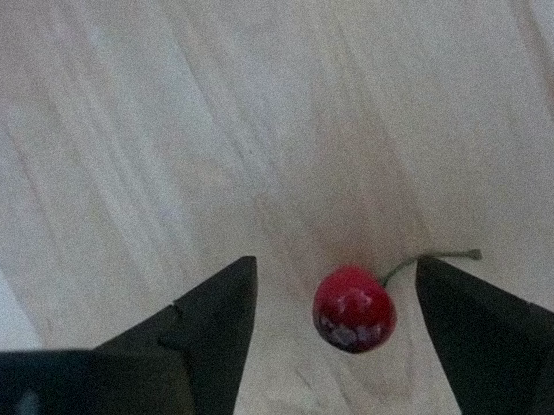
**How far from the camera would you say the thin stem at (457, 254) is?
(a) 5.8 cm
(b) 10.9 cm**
(b) 10.9 cm

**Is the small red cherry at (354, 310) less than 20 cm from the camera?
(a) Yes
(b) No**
(a) Yes

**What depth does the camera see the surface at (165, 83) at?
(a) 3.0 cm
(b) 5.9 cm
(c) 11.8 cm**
(c) 11.8 cm

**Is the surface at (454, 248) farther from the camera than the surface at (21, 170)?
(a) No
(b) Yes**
(a) No

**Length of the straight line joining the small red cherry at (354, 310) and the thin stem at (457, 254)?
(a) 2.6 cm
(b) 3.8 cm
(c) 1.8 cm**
(b) 3.8 cm

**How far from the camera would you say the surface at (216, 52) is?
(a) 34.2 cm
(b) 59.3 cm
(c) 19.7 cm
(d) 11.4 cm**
(d) 11.4 cm

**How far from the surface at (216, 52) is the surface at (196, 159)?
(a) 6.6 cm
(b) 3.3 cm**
(b) 3.3 cm

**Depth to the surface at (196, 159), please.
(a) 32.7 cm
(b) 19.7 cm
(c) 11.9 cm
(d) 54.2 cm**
(c) 11.9 cm

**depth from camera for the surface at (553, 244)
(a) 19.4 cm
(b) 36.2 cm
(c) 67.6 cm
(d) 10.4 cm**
(d) 10.4 cm

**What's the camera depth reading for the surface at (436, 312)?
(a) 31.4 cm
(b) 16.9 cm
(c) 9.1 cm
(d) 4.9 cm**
(c) 9.1 cm

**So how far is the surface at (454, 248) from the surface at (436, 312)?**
2.7 cm

